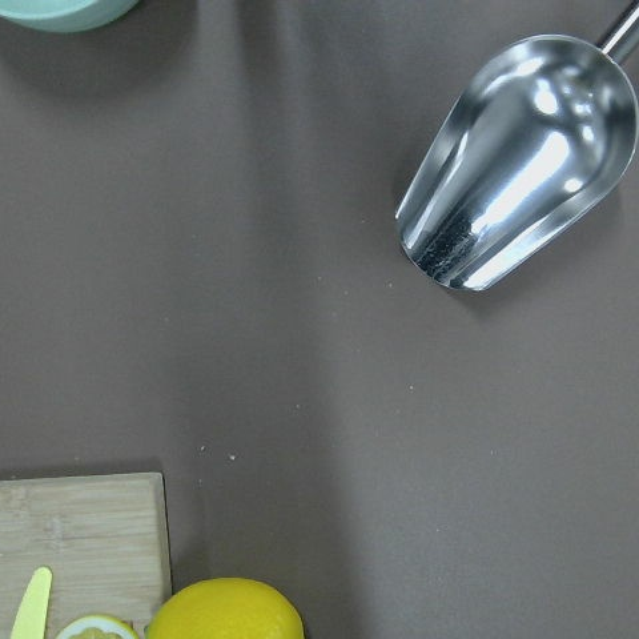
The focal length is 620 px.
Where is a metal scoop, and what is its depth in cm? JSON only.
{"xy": [521, 161], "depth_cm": 34.8}
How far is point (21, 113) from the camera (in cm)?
39.3
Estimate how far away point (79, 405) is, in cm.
38.8
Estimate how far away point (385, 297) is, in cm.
37.6
